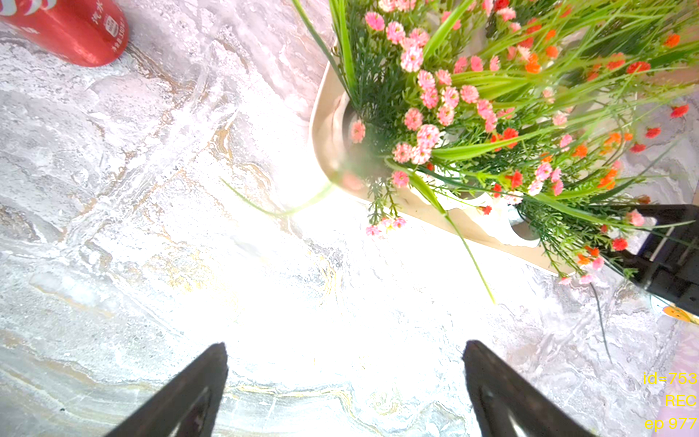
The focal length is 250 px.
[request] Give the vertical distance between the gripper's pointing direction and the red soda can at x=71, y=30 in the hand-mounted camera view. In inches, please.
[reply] up by 4.6 inches
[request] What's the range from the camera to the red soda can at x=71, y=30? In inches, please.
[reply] 6.6 inches
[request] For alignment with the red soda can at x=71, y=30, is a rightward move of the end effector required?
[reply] nope
